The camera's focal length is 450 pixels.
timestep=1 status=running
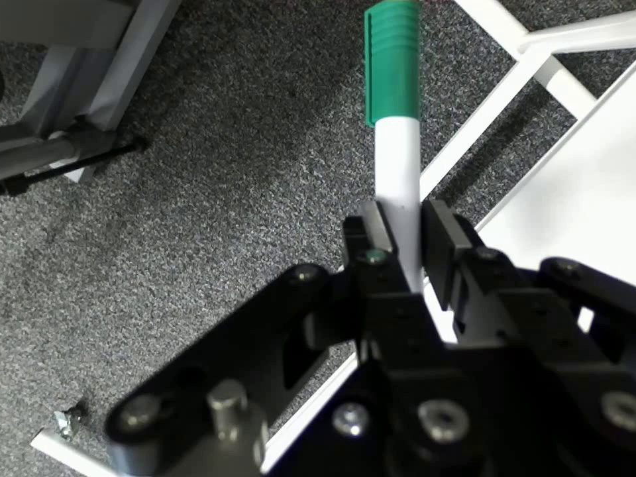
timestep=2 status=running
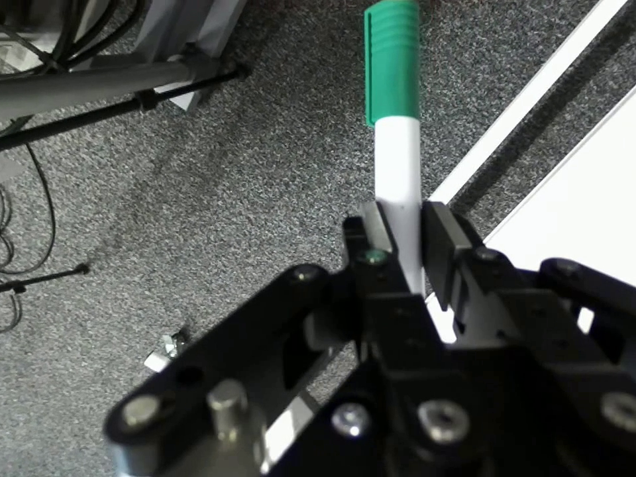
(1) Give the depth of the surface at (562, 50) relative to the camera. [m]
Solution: 0.681 m
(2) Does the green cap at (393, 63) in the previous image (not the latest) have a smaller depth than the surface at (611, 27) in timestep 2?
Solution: Yes
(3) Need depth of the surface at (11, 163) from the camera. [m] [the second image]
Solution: 0.537 m
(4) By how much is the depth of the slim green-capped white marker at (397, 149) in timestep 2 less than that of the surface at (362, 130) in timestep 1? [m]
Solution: 0.696 m
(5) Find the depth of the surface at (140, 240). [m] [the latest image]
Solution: 1.149 m
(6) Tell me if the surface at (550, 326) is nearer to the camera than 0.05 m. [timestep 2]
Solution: No
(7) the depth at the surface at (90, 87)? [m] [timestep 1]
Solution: 0.847 m
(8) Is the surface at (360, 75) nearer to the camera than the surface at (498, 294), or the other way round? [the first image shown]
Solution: The surface at (498, 294)
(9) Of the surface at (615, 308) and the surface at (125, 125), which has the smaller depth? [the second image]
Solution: The surface at (615, 308)
